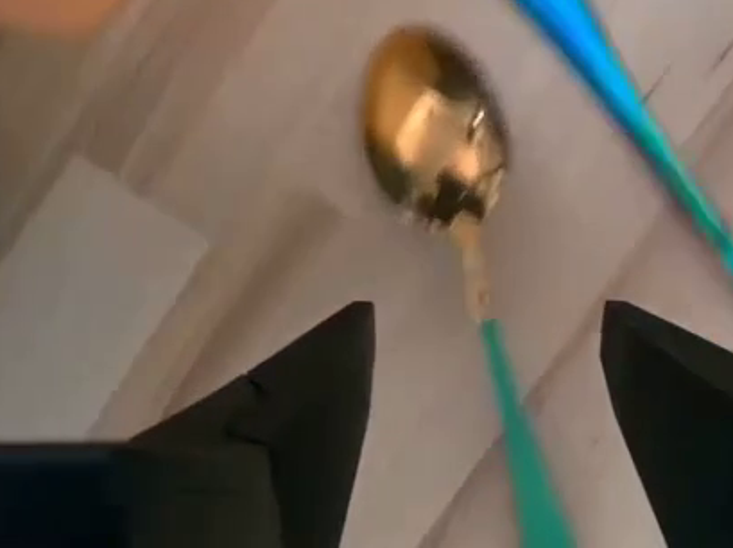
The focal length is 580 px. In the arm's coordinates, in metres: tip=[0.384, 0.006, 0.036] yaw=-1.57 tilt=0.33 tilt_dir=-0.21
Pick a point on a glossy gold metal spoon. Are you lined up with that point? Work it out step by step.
Glossy gold metal spoon: pixel (432, 129)
Going straight down, the gripper lands at: (465, 298)
Offset right in the image ≈ -0.010 m
Offset up in the image ≈ 0.043 m
Image right, in the arm's axes = (cos(yaw), sin(yaw)) = (cos(-1.57), sin(-1.57)) = (0.001, -1.000)
Image up, in the arm's axes = (-sin(yaw), cos(yaw)) = (1.000, 0.001)
Move = offset right · image right + offset up · image up = -0.010 · (0.001, -1.000) + 0.043 · (1.000, 0.001) = (0.043, 0.010) m
Goal = tip + move = (0.384, 0.006) + (0.043, 0.010) = (0.427, 0.016) m
Length of the move = √(0.043² + 0.010²) = 0.044 m
Lined up (within 0.02 m)? 0.044 ≥ 0.02, so no
